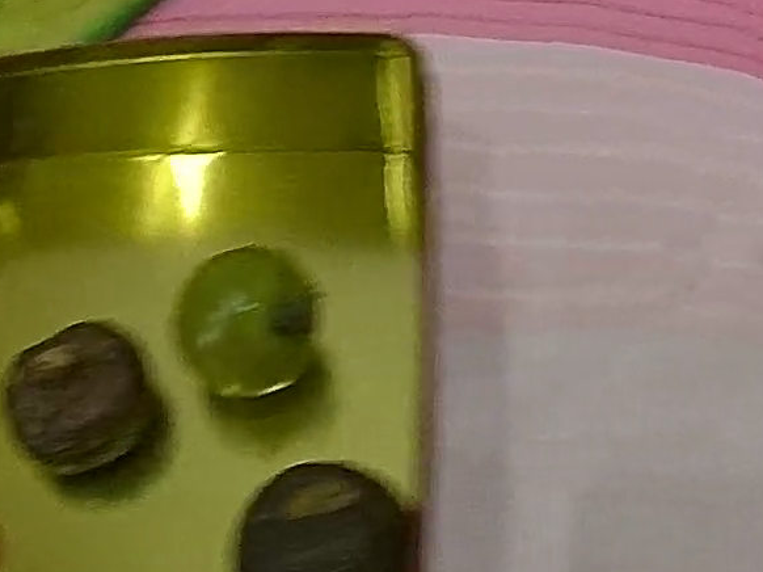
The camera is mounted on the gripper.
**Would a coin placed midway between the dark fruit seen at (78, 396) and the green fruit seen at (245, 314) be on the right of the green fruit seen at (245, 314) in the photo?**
no

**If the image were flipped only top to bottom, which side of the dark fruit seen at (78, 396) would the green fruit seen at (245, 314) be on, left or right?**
right

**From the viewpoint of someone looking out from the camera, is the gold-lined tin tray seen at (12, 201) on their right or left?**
left

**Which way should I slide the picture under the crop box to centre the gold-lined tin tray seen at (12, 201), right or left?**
right

